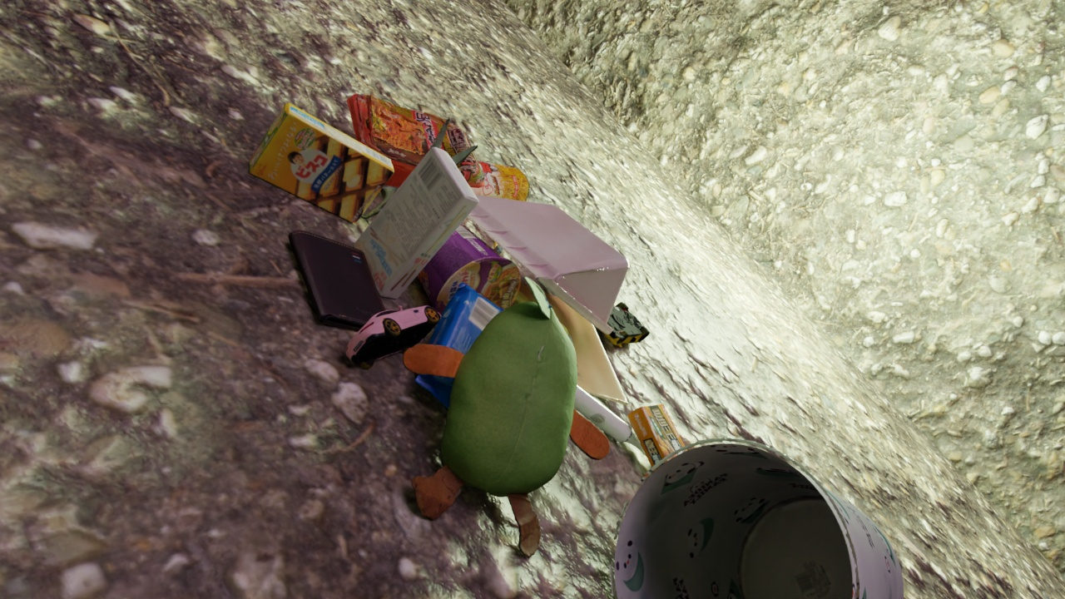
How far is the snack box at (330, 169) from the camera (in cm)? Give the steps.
Edge pixels: (265, 134), (377, 195)
Actual size ≈ 14.8 cm
Apparent size = √((377 − 265)² + (195 − 134)²) = 128 px
Focal length ≈ 760 px
Depth = focal length × actual size / apparent size = 760 × 14.8 / 128 = 87.9 cm
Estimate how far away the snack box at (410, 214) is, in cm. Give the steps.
Edge pixels: (460, 172), (372, 278)
Actual size ≈ 15.3 cm
Apparent size = √((460 − 372)² + (278 − 172)²) = 138 px
Depth = focal length × actual size / apparent size = 760 × 15.3 / 138 = 84.3 cm
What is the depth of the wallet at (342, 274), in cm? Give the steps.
Edge pixels: (318, 235), (355, 330)
Actual size ≈ 10.7 cm
Apparent size = √((355 − 318)² + (330 − 235)²) = 102 px
Depth = focal length × actual size / apparent size = 760 × 10.7 / 102 = 79.7 cm
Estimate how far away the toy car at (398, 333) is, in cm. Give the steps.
Edge pixels: (345, 354), (436, 311)
Actual size ≈ 10.0 cm
Apparent size = √((436 − 345)² + (354 − 311)²) = 101 px
Depth = focal length × actual size / apparent size = 760 × 10.0 / 101 = 75.2 cm
